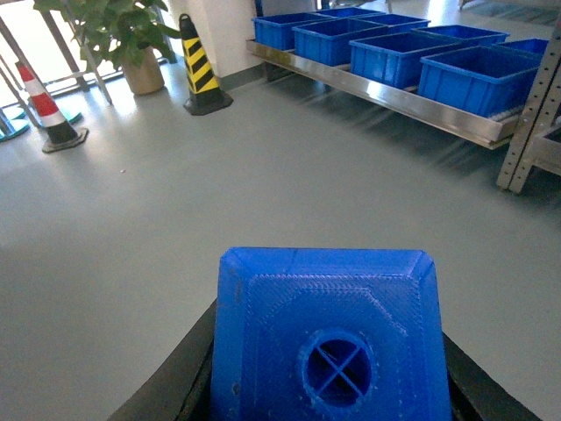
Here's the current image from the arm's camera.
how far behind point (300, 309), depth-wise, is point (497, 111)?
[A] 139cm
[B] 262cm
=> A
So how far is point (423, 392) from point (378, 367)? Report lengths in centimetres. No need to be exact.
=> 1cm.
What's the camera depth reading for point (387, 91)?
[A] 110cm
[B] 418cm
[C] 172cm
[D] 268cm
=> C
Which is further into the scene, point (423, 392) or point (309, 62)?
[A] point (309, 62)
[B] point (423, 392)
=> A
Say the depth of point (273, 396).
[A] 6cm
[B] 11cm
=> A
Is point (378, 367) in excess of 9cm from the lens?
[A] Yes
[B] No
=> B
